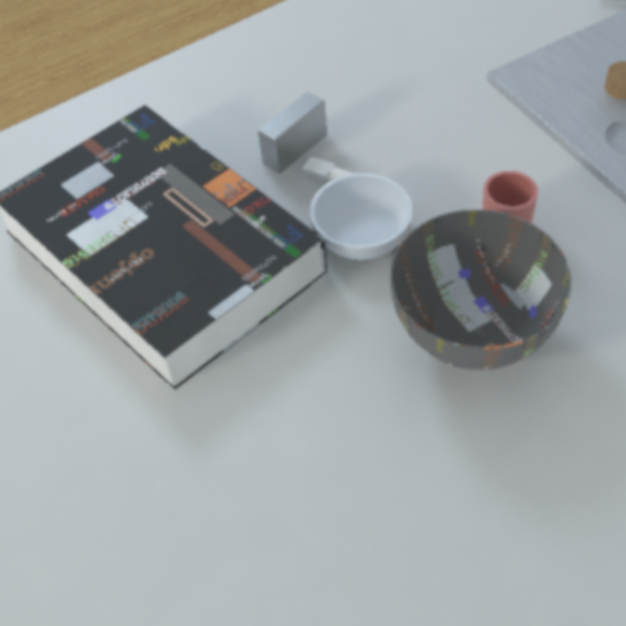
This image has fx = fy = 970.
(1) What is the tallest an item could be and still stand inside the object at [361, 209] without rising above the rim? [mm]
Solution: 19 mm
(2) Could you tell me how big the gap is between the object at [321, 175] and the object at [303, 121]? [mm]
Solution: 13 mm
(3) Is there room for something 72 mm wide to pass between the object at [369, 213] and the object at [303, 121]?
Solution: No
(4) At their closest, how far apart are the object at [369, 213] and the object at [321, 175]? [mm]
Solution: 8 mm
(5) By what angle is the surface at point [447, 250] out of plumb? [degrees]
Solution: 26°
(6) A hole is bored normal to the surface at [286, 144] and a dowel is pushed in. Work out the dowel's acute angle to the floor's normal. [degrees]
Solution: 89°
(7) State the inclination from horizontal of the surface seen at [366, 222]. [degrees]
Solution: 0°
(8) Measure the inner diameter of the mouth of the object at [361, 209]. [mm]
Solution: 62 mm
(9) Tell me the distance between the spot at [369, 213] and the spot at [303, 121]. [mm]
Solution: 83 mm
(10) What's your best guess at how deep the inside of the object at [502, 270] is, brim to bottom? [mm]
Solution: 51 mm
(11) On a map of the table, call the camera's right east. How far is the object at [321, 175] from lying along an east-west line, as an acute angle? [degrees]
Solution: 29°
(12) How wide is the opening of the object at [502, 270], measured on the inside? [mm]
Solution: 101 mm
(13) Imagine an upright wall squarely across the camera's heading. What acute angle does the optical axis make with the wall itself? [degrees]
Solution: 38°
